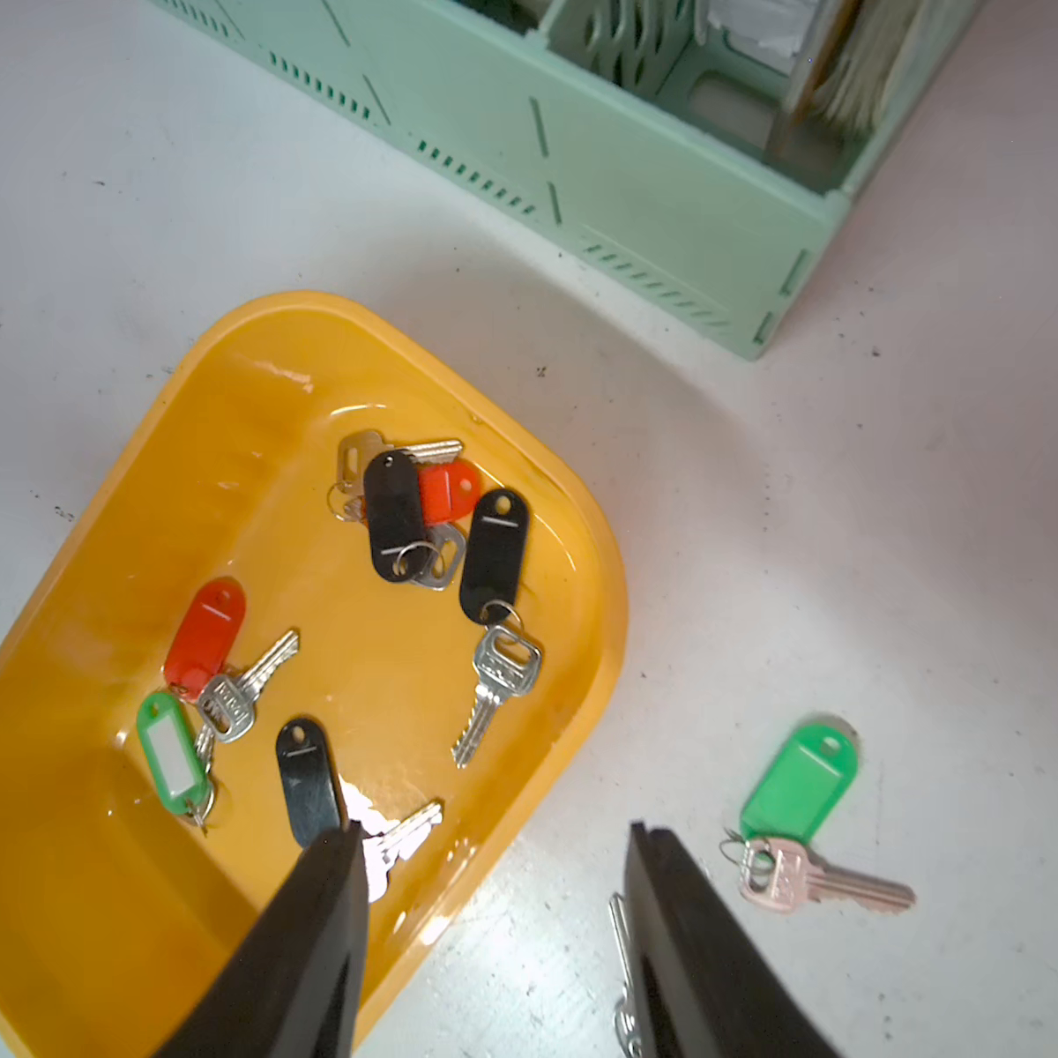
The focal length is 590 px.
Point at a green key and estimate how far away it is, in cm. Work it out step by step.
Position in the image: (814, 769)
Edges: (770, 836), (839, 730)
Size in the image = √((839 - 770)² + (836 - 730)²) = 126 px
True size ≈ 4.2 cm
Depth = focal length × true size / size in the image = 590 × 4.2 / 126 = 19.7 cm
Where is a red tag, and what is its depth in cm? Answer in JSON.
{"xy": [214, 614], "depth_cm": 25.1}
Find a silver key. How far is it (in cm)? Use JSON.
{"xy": [791, 875], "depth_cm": 20.2}
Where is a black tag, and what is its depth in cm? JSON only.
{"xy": [491, 570], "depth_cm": 22.3}
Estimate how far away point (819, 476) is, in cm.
20.8
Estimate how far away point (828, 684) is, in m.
0.20
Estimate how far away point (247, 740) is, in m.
0.25
